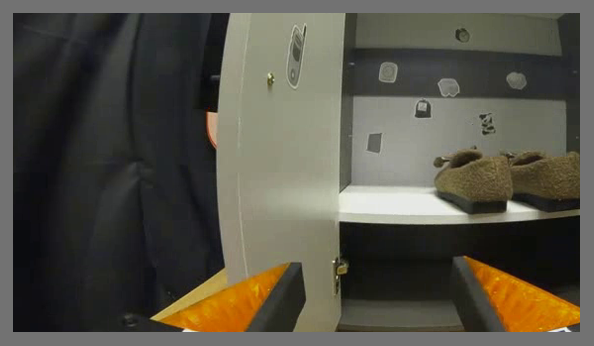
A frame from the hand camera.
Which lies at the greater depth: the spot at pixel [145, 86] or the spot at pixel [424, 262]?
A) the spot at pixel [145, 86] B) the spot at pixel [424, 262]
A
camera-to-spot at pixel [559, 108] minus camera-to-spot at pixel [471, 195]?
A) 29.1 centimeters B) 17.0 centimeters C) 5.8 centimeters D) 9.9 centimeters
B
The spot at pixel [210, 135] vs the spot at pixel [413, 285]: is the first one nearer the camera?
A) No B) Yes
A
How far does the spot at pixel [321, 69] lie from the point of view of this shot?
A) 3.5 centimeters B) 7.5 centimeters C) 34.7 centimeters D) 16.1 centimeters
C
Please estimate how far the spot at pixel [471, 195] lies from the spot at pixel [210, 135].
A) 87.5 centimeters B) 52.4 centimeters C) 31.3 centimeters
A
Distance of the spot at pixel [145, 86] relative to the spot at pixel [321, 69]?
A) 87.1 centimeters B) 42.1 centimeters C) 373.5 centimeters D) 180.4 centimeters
A
